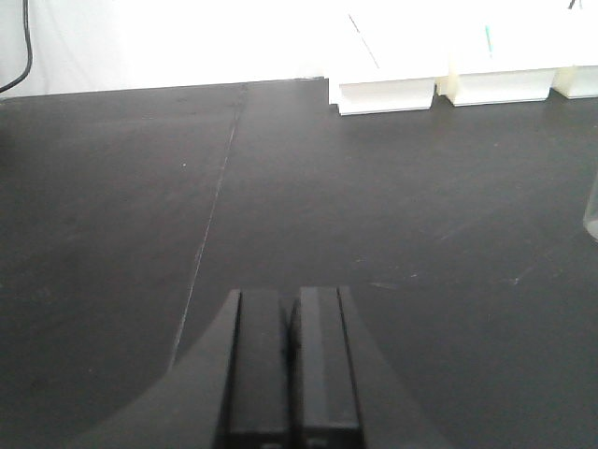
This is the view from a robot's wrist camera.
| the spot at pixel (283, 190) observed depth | 49 centimetres |
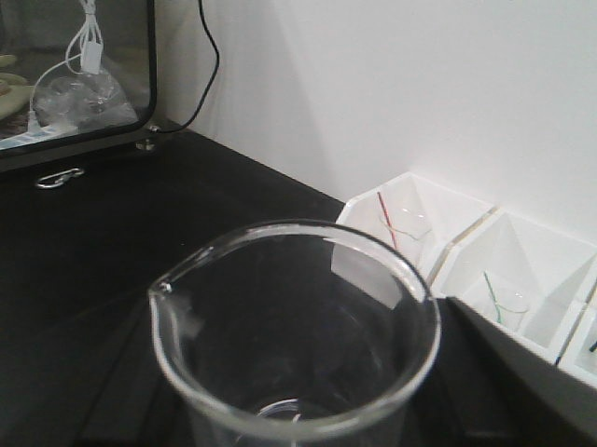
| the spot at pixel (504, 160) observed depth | 72 centimetres |
